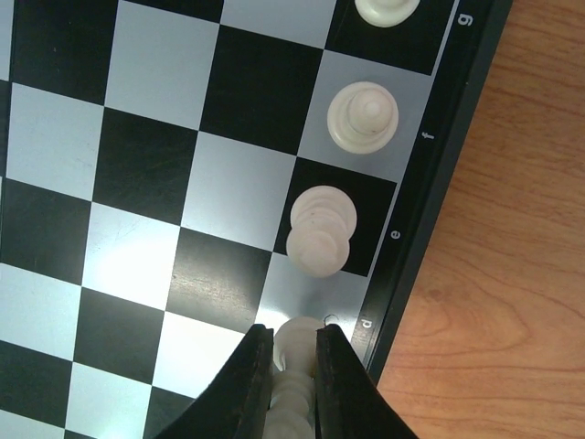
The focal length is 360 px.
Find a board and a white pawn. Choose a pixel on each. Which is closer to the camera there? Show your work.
Board: at (163, 144), depth ≈ 11.3 cm
White pawn: at (362, 114), depth ≈ 7.6 cm
Compare the depths: 7.6 < 11.3
Answer: white pawn
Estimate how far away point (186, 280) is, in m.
0.122
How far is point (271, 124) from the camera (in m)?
0.109
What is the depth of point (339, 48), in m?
0.103
